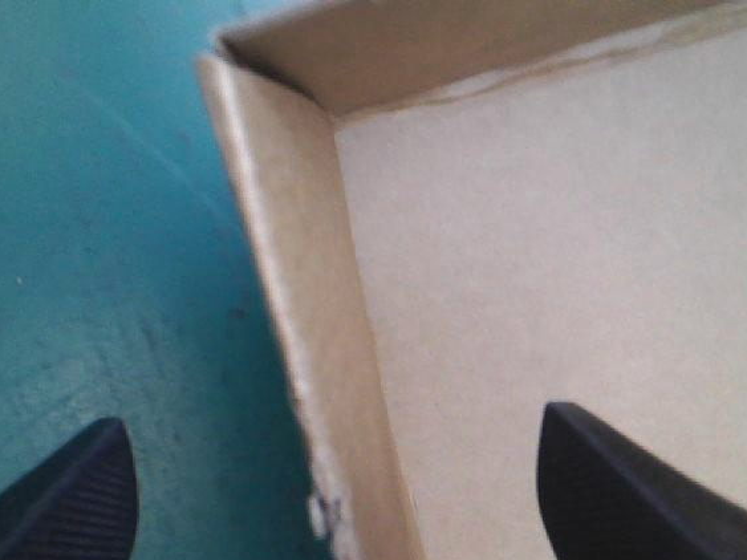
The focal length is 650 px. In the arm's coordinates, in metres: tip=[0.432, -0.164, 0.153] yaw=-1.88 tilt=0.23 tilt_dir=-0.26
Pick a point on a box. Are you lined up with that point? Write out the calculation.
Box: at (498, 195)
Spot straight below the gripper: (336, 358)
Offset right in the picture ≈ 0.046 m
Offset up in the picture ≈ 0.046 m
Picture right, in the arm's axes = (cos(yaw), sin(yaw)) = (cos(-1.88), sin(-1.88)) = (-0.304, -0.953)
Picture up, in the arm's axes = (-sin(yaw), cos(yaw)) = (0.953, -0.304)
Move = offset right * picture right + offset up * picture up = 0.046 * (-0.304, -0.953) + 0.046 * (0.953, -0.304) = (0.030, -0.058) m
Target = tip + move = (0.432, -0.164) + (0.030, -0.058) = (0.462, -0.222) m
Length of the move = sqrt(0.030^2 + (-0.058)^2) = 0.065 m
Lined up (within 0.02 m)? 0.065 >= 0.02, so no
